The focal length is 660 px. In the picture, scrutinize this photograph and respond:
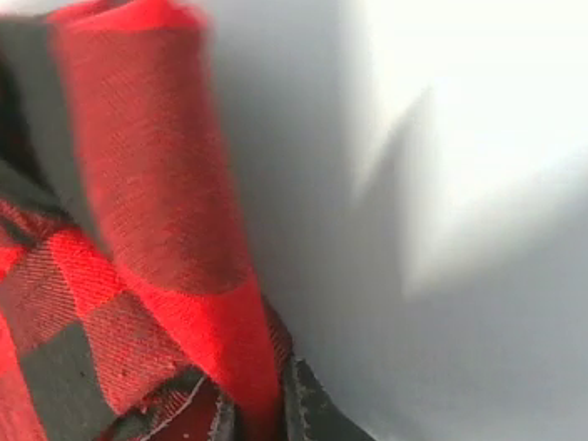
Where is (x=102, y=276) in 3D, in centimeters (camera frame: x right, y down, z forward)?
(-4.5, 1.3, 15.3)

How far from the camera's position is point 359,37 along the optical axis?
11.7 centimetres

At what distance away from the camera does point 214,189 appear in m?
0.12

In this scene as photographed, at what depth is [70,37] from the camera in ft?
0.45

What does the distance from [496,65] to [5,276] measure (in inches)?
5.46

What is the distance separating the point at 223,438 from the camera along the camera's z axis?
9.4 centimetres

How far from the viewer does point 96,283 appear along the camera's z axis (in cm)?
15.3

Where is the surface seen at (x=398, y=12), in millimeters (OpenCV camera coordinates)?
(17, -34, 111)

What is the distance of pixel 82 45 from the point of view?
13.3 cm

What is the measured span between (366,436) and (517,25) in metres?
0.06

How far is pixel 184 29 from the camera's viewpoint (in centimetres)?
12.2

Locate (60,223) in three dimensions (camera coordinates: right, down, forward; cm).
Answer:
(-5.8, 0.0, 16.1)

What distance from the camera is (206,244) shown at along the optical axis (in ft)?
0.39

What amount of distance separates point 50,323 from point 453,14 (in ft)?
0.39

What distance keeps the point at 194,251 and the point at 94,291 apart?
46mm

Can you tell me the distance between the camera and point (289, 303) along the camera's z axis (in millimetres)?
153
